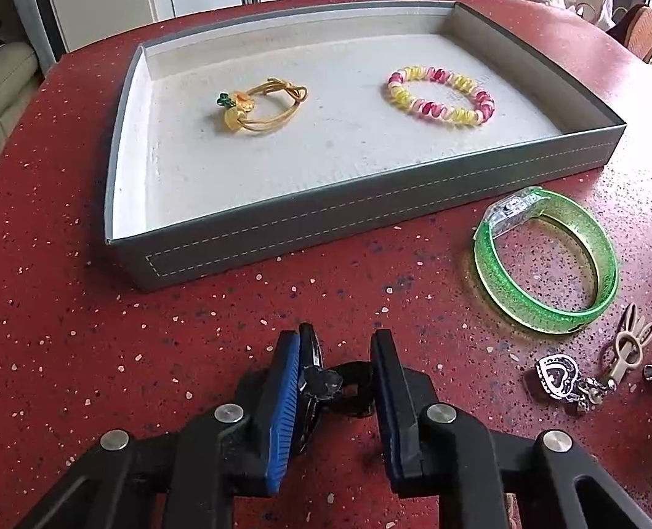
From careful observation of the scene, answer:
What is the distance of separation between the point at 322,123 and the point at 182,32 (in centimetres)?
15.1

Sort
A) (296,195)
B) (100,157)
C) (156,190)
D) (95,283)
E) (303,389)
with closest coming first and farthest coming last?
(303,389), (296,195), (95,283), (156,190), (100,157)

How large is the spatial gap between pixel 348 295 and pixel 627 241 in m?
0.165

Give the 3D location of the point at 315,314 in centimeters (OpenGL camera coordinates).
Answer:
(-0.4, -2.0, -15.1)

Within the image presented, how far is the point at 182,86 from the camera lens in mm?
252

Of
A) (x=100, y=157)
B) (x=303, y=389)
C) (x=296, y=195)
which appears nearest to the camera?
(x=303, y=389)

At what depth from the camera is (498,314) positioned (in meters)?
0.148

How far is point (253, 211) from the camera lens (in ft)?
0.445

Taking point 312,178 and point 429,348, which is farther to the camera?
point 312,178

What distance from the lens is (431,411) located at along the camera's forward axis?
7.6cm

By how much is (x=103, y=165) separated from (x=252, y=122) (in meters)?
0.104

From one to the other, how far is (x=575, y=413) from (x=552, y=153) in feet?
0.424

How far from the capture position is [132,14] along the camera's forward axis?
0.685 meters

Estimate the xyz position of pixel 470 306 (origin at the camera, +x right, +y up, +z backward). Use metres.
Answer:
(0.060, -0.018, -0.151)

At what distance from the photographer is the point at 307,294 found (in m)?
0.156

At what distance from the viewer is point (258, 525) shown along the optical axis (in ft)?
0.345

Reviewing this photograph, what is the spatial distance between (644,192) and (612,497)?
9.40 inches

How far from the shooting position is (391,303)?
0.153 m

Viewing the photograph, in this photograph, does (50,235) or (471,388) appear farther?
(50,235)

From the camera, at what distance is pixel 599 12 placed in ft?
1.933

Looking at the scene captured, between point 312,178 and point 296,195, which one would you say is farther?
point 312,178

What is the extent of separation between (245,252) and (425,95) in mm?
166

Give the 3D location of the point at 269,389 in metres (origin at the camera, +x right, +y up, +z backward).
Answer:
(-0.013, -0.030, -0.086)
